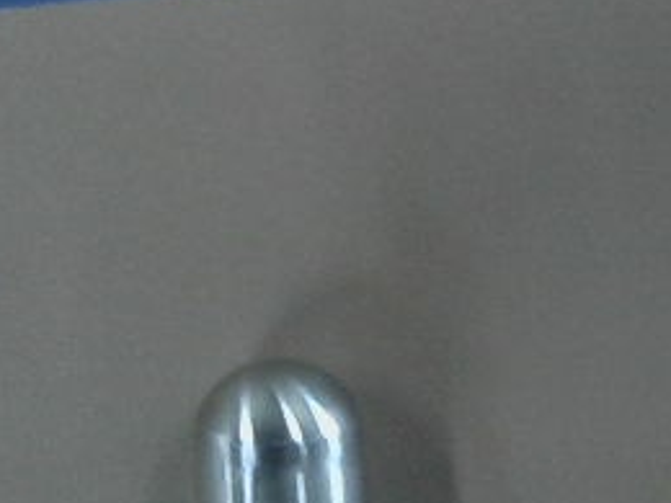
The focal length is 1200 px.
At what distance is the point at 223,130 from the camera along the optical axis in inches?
7.10

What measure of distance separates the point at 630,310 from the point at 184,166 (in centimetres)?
7.0

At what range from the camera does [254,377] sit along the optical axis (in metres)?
0.184

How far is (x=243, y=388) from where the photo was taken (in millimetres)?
183

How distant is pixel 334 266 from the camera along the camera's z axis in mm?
183

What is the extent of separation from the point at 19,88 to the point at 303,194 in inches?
1.82

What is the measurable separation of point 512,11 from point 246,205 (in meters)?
0.049

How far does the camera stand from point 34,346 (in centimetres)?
18.7

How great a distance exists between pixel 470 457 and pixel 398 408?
13 millimetres

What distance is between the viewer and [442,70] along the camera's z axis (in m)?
0.177

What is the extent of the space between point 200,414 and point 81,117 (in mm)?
49

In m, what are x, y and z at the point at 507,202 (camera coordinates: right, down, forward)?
(0.026, -0.007, 0.180)

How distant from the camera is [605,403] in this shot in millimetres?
184

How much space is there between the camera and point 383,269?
0.599 feet

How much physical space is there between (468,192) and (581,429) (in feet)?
0.129

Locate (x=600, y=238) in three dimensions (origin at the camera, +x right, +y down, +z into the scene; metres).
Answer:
(0.039, -0.002, 0.180)

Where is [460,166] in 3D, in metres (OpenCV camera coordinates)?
(0.019, -0.013, 0.180)

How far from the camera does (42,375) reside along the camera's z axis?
18.8 cm
